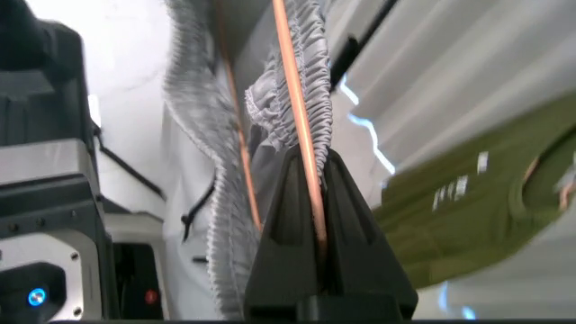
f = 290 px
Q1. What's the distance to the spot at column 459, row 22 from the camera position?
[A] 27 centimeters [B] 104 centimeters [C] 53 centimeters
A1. [B]

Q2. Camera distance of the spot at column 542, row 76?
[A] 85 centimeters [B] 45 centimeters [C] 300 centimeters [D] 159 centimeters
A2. [A]

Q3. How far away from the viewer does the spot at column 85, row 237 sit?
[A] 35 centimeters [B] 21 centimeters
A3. [A]

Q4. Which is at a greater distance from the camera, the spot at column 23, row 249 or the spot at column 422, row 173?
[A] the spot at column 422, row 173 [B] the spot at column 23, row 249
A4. [A]

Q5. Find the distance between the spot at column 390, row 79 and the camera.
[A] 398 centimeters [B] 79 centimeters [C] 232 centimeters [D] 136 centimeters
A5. [D]

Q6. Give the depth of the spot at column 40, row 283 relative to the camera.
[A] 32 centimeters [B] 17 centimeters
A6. [A]

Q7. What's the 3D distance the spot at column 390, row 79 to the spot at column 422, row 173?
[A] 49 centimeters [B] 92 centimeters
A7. [B]

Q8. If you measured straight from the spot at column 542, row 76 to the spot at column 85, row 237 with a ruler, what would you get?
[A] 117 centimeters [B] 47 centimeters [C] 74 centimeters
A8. [A]

